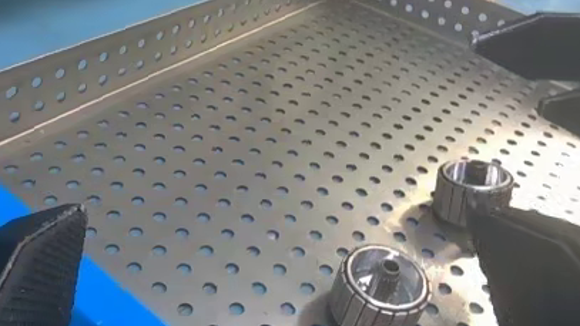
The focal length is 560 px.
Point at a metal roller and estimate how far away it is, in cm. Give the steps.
Pixel: (379, 292)
Opposite edges: (337, 276), (418, 317)
Span in the image = sqrt((418 - 337)^2 + (317 - 276)^2) = 91 px
Physical span: about 3.4 cm
Distance = focal length * physical span / span in the image = 560 * 3.4 / 91 = 20.9 cm
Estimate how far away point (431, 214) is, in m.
0.29
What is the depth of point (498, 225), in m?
0.09
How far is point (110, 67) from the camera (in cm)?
34.4
